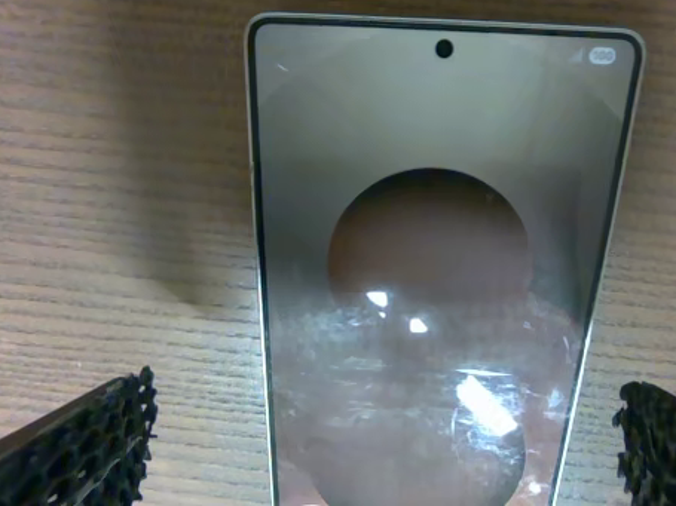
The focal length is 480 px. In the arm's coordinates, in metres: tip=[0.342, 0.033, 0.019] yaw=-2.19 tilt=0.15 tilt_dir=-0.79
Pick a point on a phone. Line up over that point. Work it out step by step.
Phone: pixel (442, 126)
Going straight down, the gripper lands at: (390, 350)
Offset right in the image ≈ 0.011 m
Offset up in the image ≈ 0.053 m
Image right, in the arm's axes = (cos(yaw), sin(yaw)) = (cos(-2.19), sin(-2.19)) = (-0.580, -0.814)
Image up, in the arm's axes = (-sin(yaw), cos(yaw)) = (0.814, -0.580)
Move = offset right * image right + offset up * image up = 0.011 * (-0.580, -0.814) + 0.053 * (0.814, -0.580) = (0.037, -0.040) m
Target = tip + move = (0.342, 0.033) + (0.037, -0.040) = (0.379, -0.007) m
Distance to move = sqrt(0.037^2 + (-0.040)^2) = 0.054 m
Lined up to begin with (within 0.02 m)? 0.054 >= 0.02, so no
